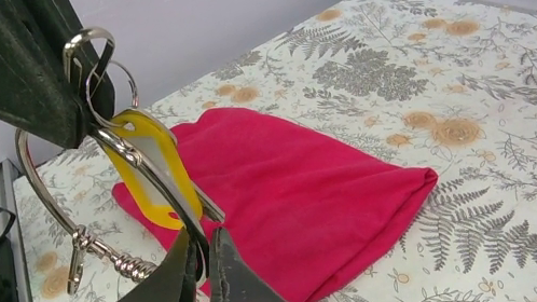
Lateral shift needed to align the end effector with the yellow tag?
0.018m left
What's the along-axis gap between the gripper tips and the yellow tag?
0.005m
